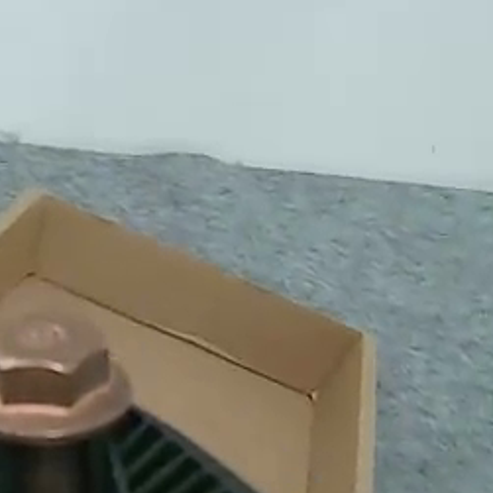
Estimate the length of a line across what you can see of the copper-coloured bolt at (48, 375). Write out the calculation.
Physical size ≈ 1.6 cm
Endpoints: (48, 313), (48, 442)
Size in the image = 442 - 313 = 129 px
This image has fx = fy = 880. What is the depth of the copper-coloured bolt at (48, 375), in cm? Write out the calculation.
Distance from the camera = focal length * physical size / size in the image = 880 * 1.6 / 129 = 10.9 cm
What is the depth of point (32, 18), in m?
0.461
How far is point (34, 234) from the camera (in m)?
0.371
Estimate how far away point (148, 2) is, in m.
0.479
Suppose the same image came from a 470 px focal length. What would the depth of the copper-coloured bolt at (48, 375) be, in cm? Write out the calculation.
Distance from the camera = focal length * physical size / size in the image = 470 * 1.6 / 129 = 5.8 cm
